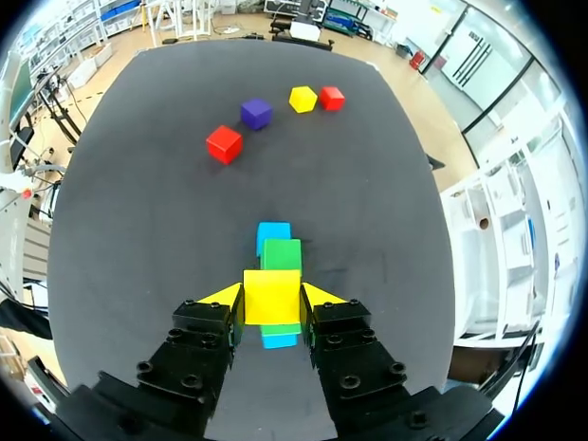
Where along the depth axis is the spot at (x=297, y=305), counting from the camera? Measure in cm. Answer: 11.6 centimetres
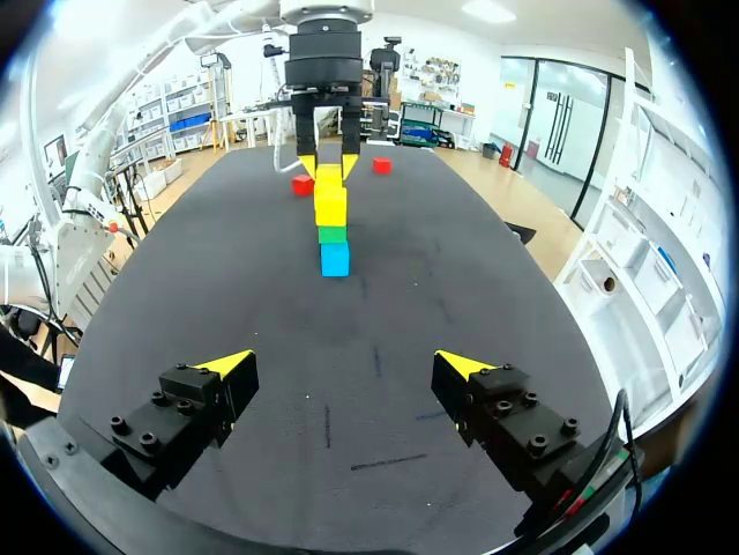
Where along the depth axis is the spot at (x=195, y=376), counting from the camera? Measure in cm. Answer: 6.2 centimetres
